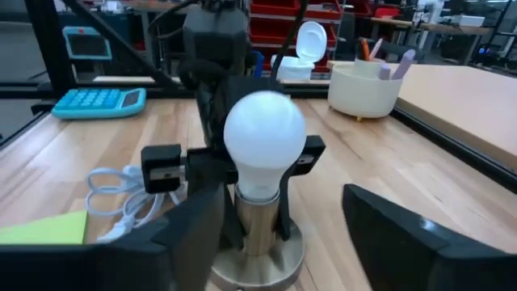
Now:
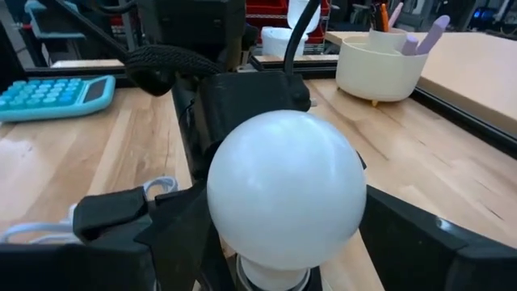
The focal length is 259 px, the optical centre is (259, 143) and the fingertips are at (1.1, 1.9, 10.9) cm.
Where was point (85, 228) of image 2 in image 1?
[148, 160]
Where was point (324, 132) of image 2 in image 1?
[289, 104]
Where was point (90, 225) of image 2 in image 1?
[150, 159]
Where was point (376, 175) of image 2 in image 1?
[348, 168]
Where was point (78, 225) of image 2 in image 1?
[142, 160]
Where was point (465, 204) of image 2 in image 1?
[416, 191]
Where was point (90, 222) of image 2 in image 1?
[150, 157]
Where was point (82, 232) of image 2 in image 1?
[145, 163]
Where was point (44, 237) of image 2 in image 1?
[106, 186]
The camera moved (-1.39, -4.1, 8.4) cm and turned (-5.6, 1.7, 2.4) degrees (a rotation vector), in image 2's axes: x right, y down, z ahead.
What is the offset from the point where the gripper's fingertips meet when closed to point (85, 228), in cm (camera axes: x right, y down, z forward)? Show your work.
Match in image 1: (148, 160)
Lens distortion: small
Without the rotation = (148, 160) rotated by (5.6, -1.7, -2.4) degrees = (139, 140)
Parallax in y = 140 - 228 = -88 px
Pixels from centre = 140 - 143 = -3 px
Depth = (focal length * move down - pixels from centre * move ahead) / parallax = (259 * (-4.1) - (-3) * 8.4) / (-88) = (-1061.9 - (-25.2)) / (-88) = -1036.7 / (-88) = 11.8 cm
Right of the camera: about -8.1 cm
Down from the camera: about 3.9 cm
Offset = (right, down, depth) - fingertips = (-8.1, 3.9, 11.8) - (1.1, 1.9, 10.9) = (-9.2, 2.0, 0.9) cm
If I closed now, would that point be between the fingertips? no
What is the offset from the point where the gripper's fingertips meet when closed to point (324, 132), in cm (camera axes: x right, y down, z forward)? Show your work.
Match in image 1: (289, 104)
Lens distortion: small
Without the rotation = (289, 104) rotated by (5.6, -1.7, -2.4) degrees = (280, 77)
Parallax in y = 77 - 132 = -55 px
Pixels from centre = 77 - 143 = -66 px
Depth = (focal length * move down - pixels from centre * move ahead) / parallax = (259 * (-4.1) - (-66) * 8.4) / (-55) = (-1061.9 - (-554.4)) / (-55) = -507.5 / (-55) = 9.2 cm
Right of the camera = (x - centre x) * depth / focal length = (324 - 259) * 9.2 / 259 = 2.3 cm
Down from the camera = (y - centre y) * depth / focal length = (132 - 143) * 9.2 / 259 = -0.4 cm
Offset = (right, down, depth) - fingertips = (2.3, -0.4, 9.2) - (1.1, 1.9, 10.9) = (1.2, -2.3, -1.7) cm
If I closed now, would that point be between the fingertips? no
